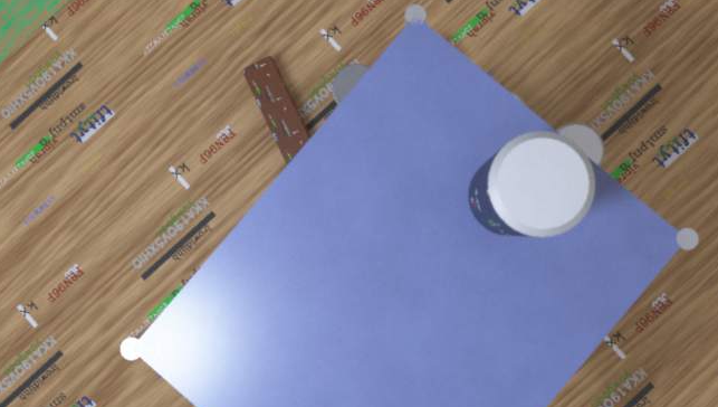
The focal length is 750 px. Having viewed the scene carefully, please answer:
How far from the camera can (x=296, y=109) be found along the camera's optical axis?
3.514ft

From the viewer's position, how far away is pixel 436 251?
0.50 metres

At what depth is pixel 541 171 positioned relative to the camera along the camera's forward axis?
369 mm

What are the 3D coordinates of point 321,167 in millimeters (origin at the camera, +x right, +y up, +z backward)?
(-26, 25, -512)

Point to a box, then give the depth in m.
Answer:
(277, 106), 1.061 m

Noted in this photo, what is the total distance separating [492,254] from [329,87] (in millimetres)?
641

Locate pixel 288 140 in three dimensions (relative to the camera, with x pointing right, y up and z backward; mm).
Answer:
(-99, 89, -1058)

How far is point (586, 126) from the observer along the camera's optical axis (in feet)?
3.15

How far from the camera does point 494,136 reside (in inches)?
19.87

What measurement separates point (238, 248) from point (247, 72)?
0.60 m

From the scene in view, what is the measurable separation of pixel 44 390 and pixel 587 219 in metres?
0.90

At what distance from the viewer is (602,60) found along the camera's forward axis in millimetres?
1071

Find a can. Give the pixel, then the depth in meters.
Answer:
(533, 187), 0.369 meters

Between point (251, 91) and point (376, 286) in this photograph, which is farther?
point (251, 91)

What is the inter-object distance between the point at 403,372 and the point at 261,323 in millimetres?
101

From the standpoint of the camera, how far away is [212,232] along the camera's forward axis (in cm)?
109.9

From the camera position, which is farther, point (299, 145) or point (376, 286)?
point (299, 145)

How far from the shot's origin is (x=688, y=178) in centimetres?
105.7
